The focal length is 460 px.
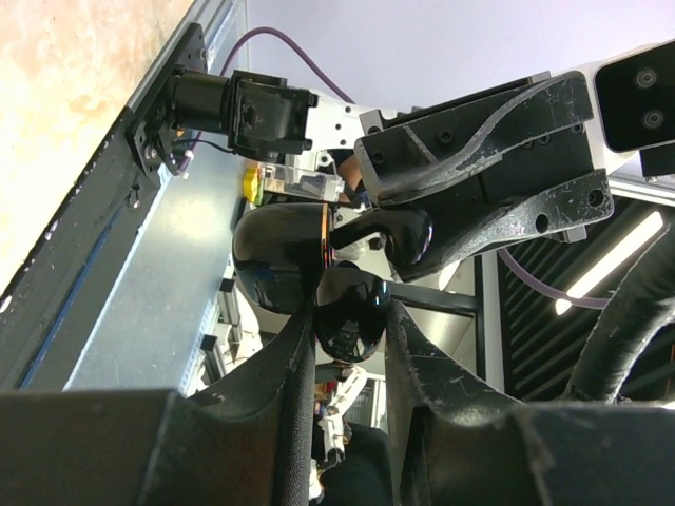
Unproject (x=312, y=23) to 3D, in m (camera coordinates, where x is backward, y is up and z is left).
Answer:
(-0.743, 0.375, 0.040)

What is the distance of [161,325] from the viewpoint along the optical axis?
0.613 meters

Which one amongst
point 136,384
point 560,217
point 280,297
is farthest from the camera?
point 136,384

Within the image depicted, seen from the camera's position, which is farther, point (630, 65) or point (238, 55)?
point (238, 55)

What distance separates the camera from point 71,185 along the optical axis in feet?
1.187

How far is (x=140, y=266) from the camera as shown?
0.511m

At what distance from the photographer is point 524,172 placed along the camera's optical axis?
0.655 ft

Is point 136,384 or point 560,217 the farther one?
point 136,384

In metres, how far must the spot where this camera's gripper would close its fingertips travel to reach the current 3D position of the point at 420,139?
0.086

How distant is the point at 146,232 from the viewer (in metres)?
0.508

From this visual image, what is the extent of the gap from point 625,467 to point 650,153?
0.729 feet

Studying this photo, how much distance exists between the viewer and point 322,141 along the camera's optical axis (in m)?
0.501

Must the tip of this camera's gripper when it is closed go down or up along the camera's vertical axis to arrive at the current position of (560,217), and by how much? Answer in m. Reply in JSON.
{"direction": "up", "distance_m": 0.034}

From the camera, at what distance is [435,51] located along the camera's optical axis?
74.9 centimetres

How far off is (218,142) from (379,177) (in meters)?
0.611

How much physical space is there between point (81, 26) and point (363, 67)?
0.536 m

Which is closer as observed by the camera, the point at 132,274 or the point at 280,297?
the point at 280,297

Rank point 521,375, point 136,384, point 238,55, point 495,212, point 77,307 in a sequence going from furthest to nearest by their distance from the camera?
point 521,375 > point 238,55 > point 136,384 > point 77,307 > point 495,212

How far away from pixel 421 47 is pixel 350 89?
0.148 metres

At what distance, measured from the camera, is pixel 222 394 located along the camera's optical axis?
0.078 meters

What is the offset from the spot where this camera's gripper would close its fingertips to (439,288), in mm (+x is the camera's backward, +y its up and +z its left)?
(-4408, -336, -1021)

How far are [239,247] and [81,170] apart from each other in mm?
302

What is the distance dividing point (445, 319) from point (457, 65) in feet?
13.148

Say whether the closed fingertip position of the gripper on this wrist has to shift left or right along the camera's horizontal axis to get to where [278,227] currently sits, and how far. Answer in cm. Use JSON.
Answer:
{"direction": "left", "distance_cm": 2.2}

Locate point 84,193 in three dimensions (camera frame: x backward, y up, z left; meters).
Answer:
(-0.379, 0.049, 0.207)

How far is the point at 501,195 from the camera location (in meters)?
0.200

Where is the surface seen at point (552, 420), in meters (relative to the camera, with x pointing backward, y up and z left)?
(-0.034, -0.013, -0.016)
